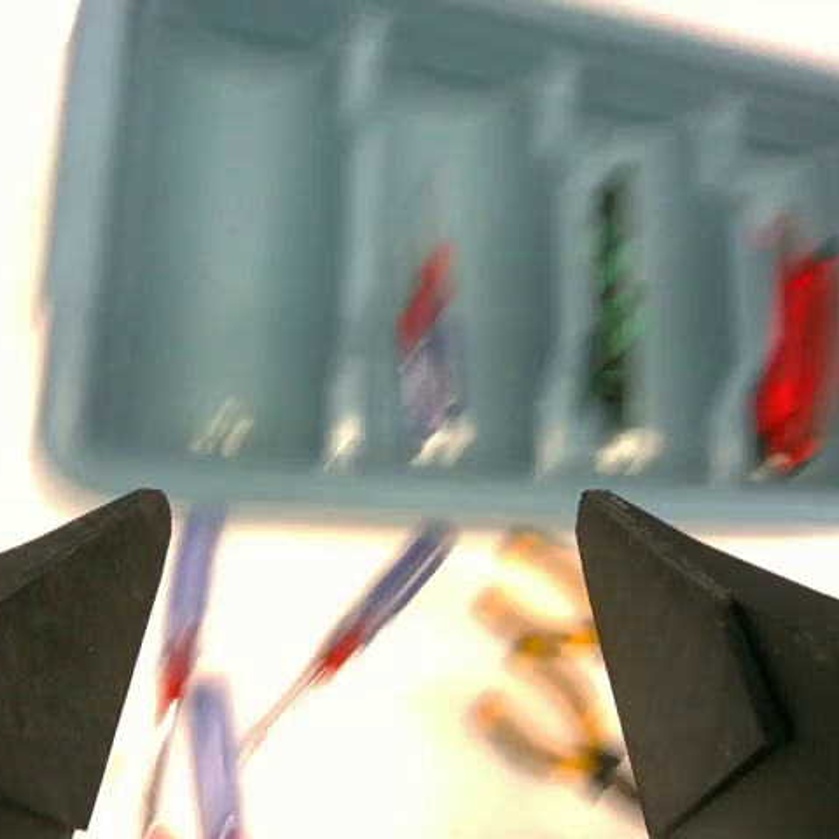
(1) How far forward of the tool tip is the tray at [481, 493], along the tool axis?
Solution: 9.7 cm.
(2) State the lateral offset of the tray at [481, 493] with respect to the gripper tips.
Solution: 4.5 cm right.
